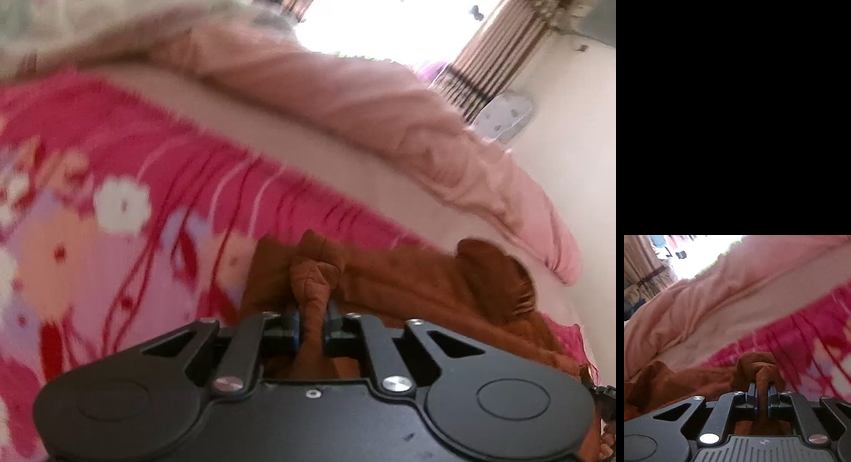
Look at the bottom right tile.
**Question:** Estimate how far from the lens the pink quilt at (x=739, y=270) is. Answer in a sentence.
**Answer:** I'd estimate 56.6 centimetres.

**Question:** Please identify which of the brown garment at (x=704, y=380) and the surface at (x=700, y=299) is nearest the camera. Tell me briefly.
**Answer:** Should be the brown garment at (x=704, y=380).

**Question:** Which is at less depth: the surface at (x=824, y=283) or the surface at (x=834, y=378)? Tell me briefly.
**Answer:** The surface at (x=834, y=378), I think.

**Question:** How far away from the viewer does the surface at (x=643, y=300) sit? Answer in a sentence.
**Answer:** The surface at (x=643, y=300) sits about 207.1 centimetres away.

**Question:** Which of the surface at (x=652, y=370) and the surface at (x=768, y=347) is at the greater distance from the camera? Answer in a sentence.
**Answer:** That's the surface at (x=652, y=370).

